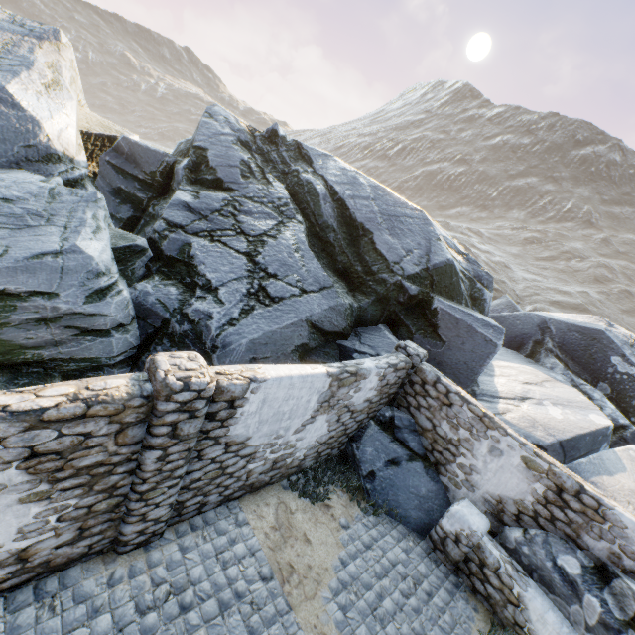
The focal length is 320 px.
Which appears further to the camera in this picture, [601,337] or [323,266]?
[601,337]

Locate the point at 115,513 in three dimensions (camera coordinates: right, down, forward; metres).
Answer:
(-2.79, 2.71, 4.39)

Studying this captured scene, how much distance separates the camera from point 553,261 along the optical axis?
4669cm

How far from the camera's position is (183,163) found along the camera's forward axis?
11.2 m

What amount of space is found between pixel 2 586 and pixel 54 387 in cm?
287

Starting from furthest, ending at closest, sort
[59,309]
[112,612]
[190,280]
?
[190,280] → [59,309] → [112,612]

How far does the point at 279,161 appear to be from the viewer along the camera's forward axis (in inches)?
503

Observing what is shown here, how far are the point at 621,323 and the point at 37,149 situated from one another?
4771 centimetres

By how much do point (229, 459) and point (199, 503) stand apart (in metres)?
1.01

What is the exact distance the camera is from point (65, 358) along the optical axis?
677cm

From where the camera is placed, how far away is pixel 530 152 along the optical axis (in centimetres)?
7175

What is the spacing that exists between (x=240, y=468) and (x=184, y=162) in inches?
412

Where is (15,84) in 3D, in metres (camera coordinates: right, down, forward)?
(-8.44, -6.50, 8.87)

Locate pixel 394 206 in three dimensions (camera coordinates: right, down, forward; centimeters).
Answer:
(299, -430, 1234)

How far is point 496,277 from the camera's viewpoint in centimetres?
3200

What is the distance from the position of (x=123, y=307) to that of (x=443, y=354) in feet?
29.3

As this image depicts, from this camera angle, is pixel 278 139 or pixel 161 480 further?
pixel 278 139

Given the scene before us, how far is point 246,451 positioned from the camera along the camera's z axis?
219 inches

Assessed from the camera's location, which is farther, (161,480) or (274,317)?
(274,317)

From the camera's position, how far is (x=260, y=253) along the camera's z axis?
29.6 feet

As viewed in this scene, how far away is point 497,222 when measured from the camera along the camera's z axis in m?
61.2

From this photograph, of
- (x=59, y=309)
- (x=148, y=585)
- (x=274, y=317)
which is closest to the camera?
(x=148, y=585)

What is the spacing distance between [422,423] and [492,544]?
265cm
